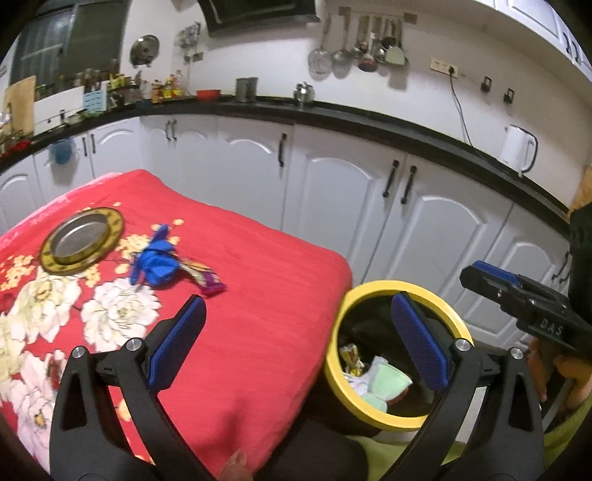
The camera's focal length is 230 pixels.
Where along the depth axis is the surface at <426, 296>, counting from the camera in mm? Roughly is fine. Return JSON.

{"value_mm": 370}

Where along the depth axis is the surface at <222, 49>, counting from the camera in mm? Roughly is fine. Return JSON.

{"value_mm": 1216}

Where along the depth axis is the surface at <443, 83>, counting from the camera in mm? Roughly is fine. Return JSON.

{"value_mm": 764}

Where along the depth axis is the surface at <164, 378>, counting from the camera in mm? Roughly is fine. Return JSON.

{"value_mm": 60}

Where along the depth axis is the surface at <473, 211>, counting from the camera in mm? Roughly is fine. Return JSON.

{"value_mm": 543}

Where along the depth axis is the surface at <381, 124>, counting from the camera in mm? Roughly is fine. Return JSON.

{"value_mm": 734}

how far between the surface at <164, 378> and the surface at <222, 49>
Give it in mm. Roughly is fine. Return JSON.

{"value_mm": 1924}

Estimate how far from the lens the surface at <107, 227> is. Give it in mm. Roughly is fine. Return JSON.

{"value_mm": 292}

